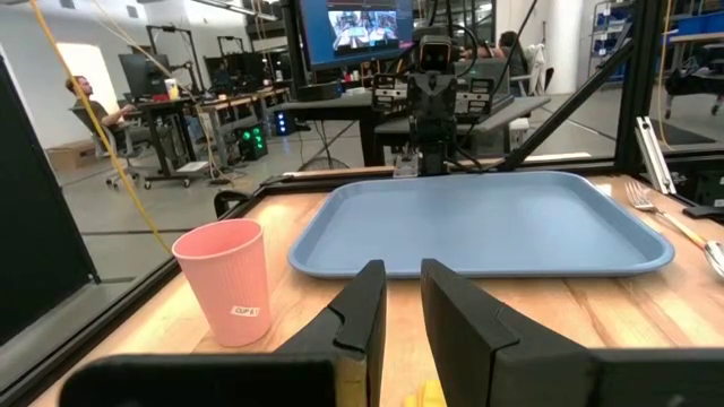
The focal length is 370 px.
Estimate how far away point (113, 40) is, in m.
4.636
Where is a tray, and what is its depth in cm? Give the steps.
Location: (506, 225)
Opposite edges: (308, 226), (644, 223)
Size in pixels = √((644 − 308)² + (226 − 223)²) = 336 px
Real size ≈ 45.2 cm
Depth = focal length × real size / size in pixels = 370 × 45.2 / 336 = 49.8 cm
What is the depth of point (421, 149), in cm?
74.4
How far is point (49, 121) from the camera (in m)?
4.443
